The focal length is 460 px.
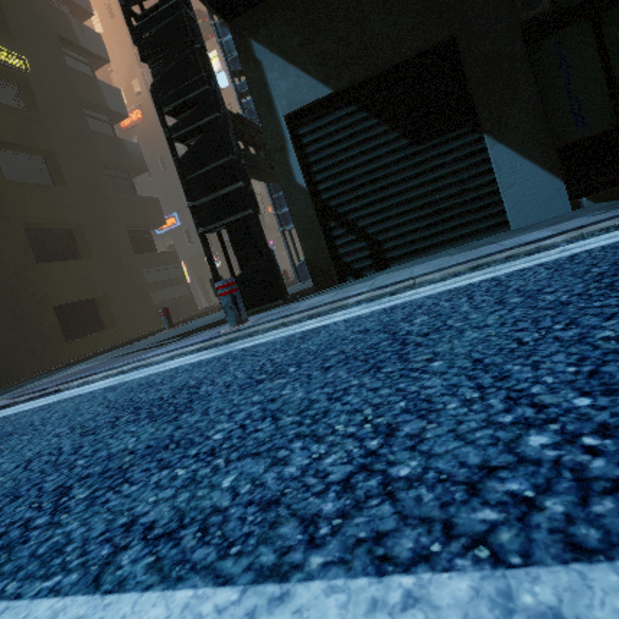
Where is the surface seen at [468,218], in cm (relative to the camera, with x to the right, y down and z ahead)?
(202, -118, 640)

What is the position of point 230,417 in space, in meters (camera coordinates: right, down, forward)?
(-0.31, 0.41, 1.73)

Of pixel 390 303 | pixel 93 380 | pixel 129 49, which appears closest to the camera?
pixel 390 303

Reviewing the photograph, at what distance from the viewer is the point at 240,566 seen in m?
0.78

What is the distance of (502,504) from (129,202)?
23.3 metres

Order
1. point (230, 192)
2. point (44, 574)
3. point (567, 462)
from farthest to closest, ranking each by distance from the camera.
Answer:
point (230, 192)
point (44, 574)
point (567, 462)

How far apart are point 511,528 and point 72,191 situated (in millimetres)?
20494

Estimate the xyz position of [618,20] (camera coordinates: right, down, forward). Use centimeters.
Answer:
(355, -337, 599)

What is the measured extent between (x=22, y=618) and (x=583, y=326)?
1.66m

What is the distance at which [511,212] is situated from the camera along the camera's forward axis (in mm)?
6190

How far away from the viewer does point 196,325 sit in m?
8.73

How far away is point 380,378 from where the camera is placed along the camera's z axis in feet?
5.43

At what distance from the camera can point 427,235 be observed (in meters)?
6.53

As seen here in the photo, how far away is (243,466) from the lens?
1218 millimetres

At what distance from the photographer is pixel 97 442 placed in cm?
199

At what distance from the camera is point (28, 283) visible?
14.4 metres

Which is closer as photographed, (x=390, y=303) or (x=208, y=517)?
(x=208, y=517)

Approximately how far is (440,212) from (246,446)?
5.68 metres

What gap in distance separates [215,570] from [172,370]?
9.99 feet

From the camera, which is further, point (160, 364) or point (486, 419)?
point (160, 364)

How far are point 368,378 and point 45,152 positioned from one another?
20.0m

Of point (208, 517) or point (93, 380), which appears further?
point (93, 380)

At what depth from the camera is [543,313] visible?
1861 millimetres
